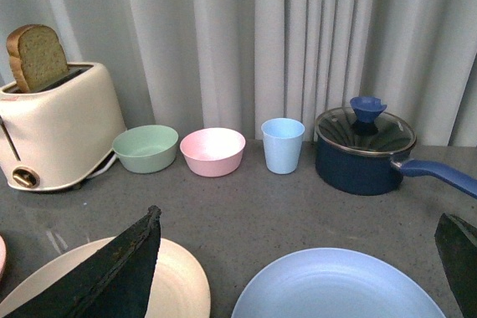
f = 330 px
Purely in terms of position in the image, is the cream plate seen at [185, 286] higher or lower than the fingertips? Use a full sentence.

In the image, the cream plate seen at [185, 286] appears lower than the fingertips.

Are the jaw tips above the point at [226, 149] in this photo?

No.

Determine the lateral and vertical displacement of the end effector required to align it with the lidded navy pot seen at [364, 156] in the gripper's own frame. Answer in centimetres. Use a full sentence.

To line the gripper up with the lidded navy pot seen at [364, 156] in its own frame, it should move 13.9 centimetres right and 20.0 centimetres down.

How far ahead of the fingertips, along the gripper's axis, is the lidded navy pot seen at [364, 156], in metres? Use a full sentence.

The remaining forward travel before the fingers are even with the lidded navy pot seen at [364, 156] is 0.363 metres.

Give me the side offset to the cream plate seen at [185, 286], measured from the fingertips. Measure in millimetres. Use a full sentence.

The lateral move that lines the hand up with the cream plate seen at [185, 286] is 102 millimetres left.

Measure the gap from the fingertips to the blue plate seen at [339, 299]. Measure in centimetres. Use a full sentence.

The gap between the jaw tips and the blue plate seen at [339, 299] is about 32.5 centimetres.

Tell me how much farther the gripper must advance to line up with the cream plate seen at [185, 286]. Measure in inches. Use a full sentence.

Projected onto the approach axis, the distance from the fingertips to the cream plate seen at [185, 286] comes to 6.7 inches.

